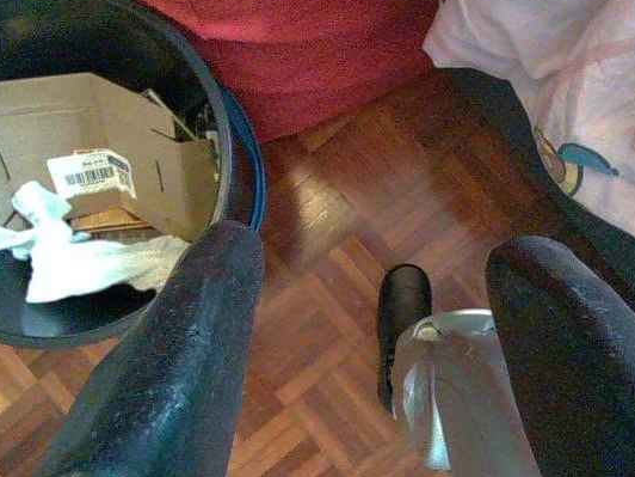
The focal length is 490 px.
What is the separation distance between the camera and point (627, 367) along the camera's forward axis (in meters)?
0.061

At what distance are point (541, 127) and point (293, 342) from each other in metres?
0.418

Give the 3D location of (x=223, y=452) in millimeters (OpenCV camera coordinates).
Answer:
(-14, 33, 75)

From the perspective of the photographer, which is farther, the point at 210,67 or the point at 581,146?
the point at 210,67

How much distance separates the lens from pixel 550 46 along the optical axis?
35.7 cm

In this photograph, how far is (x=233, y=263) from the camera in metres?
0.085

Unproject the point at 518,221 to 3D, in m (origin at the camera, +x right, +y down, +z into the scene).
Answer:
(0.272, -0.023, 0.638)

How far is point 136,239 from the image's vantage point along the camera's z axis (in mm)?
556

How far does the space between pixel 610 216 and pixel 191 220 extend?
0.394 meters

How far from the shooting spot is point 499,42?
38.3cm

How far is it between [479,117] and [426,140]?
0.077 metres

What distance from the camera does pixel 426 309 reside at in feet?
2.019

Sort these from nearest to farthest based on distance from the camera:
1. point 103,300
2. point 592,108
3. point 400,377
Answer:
point 592,108
point 400,377
point 103,300

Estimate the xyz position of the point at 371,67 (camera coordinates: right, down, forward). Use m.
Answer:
(0.060, -0.189, 0.528)

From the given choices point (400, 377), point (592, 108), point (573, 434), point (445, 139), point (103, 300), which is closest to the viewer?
point (573, 434)

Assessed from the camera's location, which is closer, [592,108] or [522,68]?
[592,108]

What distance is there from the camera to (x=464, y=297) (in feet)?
2.110

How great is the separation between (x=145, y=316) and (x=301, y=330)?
0.598 metres

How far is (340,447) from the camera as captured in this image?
0.650m

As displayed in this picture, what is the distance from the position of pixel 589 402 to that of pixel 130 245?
0.495 m

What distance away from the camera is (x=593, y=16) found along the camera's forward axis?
0.317m

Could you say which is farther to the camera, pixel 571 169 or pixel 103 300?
pixel 103 300

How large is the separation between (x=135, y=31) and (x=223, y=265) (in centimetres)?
40.6
